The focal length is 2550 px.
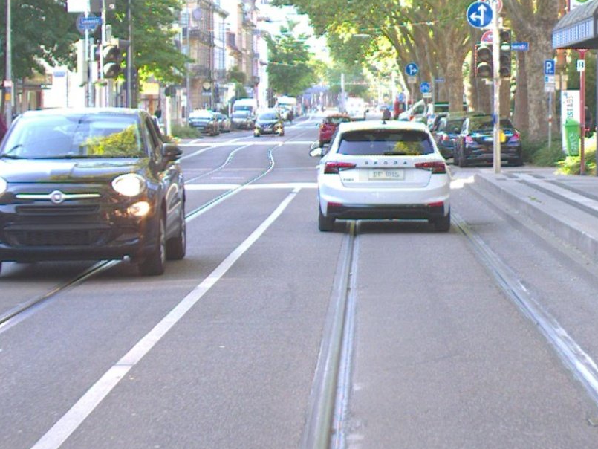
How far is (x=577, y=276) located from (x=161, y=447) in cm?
1209

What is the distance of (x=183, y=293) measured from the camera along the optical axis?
21095mm

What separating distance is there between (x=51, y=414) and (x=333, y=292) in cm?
859

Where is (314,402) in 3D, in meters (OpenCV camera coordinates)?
(0.08, 0.94, 13.53)

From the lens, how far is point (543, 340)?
17.1 metres

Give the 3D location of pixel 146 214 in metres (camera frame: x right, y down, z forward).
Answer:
(-1.41, -0.09, 23.65)

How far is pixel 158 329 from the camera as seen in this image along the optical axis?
17.8 meters

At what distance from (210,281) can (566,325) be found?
17.2ft

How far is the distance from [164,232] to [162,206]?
25cm

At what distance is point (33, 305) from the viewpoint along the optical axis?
20660 millimetres

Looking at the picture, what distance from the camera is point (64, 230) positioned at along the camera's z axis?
23.9 meters

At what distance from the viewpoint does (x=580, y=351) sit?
16621 mm

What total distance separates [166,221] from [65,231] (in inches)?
40.6

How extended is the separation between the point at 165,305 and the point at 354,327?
88.3 inches

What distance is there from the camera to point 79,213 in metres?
23.6

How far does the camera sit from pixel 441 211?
32.1 metres

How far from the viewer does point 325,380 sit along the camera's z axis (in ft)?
47.8

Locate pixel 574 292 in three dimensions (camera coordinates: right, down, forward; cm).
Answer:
(230, 56, 2119)
